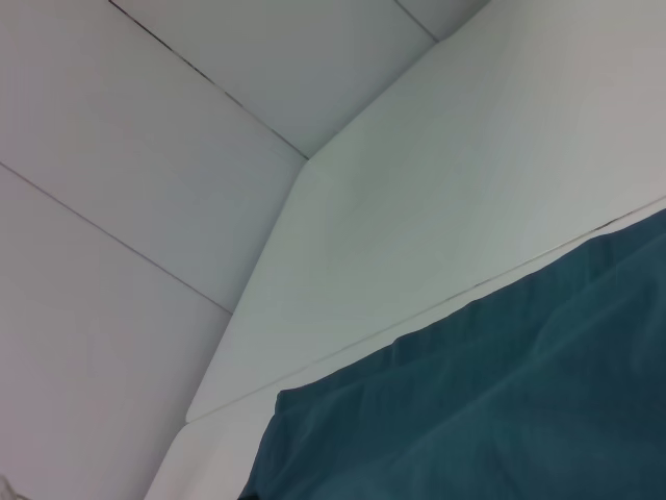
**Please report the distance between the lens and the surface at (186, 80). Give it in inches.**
47.7

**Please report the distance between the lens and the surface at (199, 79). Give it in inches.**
48.4

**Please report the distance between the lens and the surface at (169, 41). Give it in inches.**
46.6

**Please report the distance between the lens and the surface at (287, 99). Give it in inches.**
48.0

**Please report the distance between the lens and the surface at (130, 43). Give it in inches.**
45.7

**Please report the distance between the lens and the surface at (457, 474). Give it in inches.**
15.6

